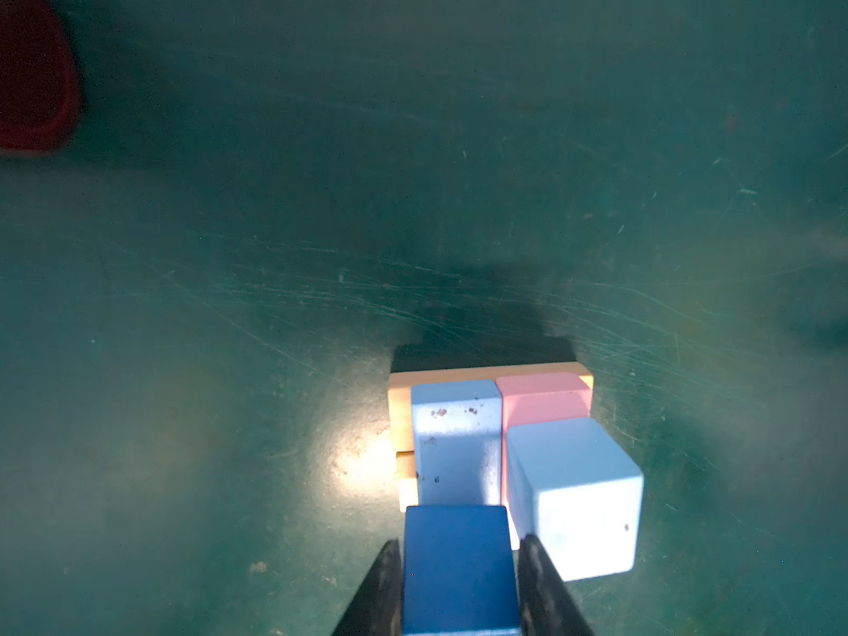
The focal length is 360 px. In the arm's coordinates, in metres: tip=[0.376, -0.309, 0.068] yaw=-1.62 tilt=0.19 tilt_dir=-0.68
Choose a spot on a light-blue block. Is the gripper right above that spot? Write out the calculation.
Light-blue block: pixel (456, 409)
Going straight down, the gripper lands at: (455, 554)
Error right in the picture ~ 0.004 m
Error up in the picture ~ 0.025 m
Picture right, in the arm's axes = (cos(yaw), sin(yaw)) = (cos(-1.62), sin(-1.62)) = (-0.049, -0.999)
Picture up, in the arm's axes = (-sin(yaw), cos(yaw)) = (0.999, -0.049)
Move = error right * picture right + error up * picture up = 0.004 * (-0.049, -0.999) + 0.025 * (0.999, -0.049) = (0.025, -0.005) m
Target = tip + move = (0.376, -0.309) + (0.025, -0.005) = (0.401, -0.314) m
Distance to move = sqrt(0.025**2 + (-0.005)**2) = 0.025 m
Lined up (within 0.02 m)? 0.025 >= 0.02, so no
